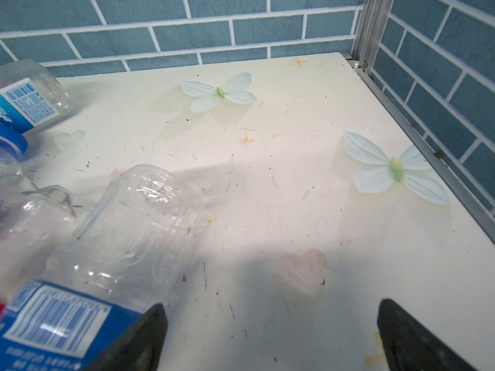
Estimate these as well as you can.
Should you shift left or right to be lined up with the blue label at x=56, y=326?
left
